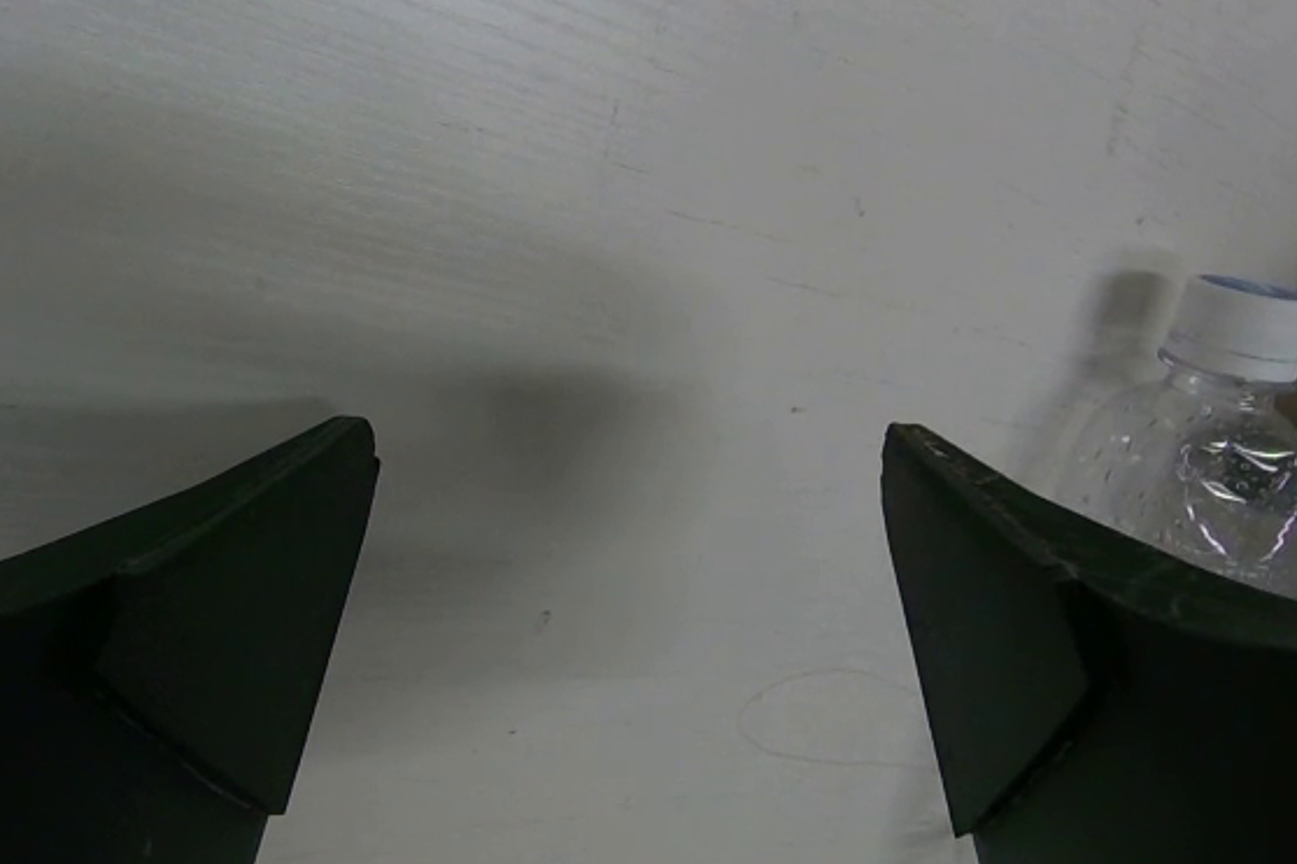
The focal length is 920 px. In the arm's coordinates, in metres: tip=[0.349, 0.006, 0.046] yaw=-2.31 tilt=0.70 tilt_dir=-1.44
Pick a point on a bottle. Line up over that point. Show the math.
Bottle: pixel (1188, 459)
Spot straight below the gripper: (536, 363)
Gap right in the image: about 0.164 m
Gap up in the image: about -0.046 m
Image right, in the arm's axes = (cos(yaw), sin(yaw)) = (cos(-2.31), sin(-2.31)) = (-0.674, -0.739)
Image up, in the arm's axes = (-sin(yaw), cos(yaw)) = (0.739, -0.674)
Move = gap right * image right + gap up * image up = 0.164 * (-0.674, -0.739) + (-0.046) * (0.739, -0.674) = (-0.145, -0.090) m
Target = tip + move = (0.349, 0.006) + (-0.145, -0.090) = (0.204, -0.084) m
Distance to move = sqrt((-0.145)^2 + (-0.090)^2) = 0.171 m
Lined up before moving (within 0.02 m)? 0.171 >= 0.02, so no
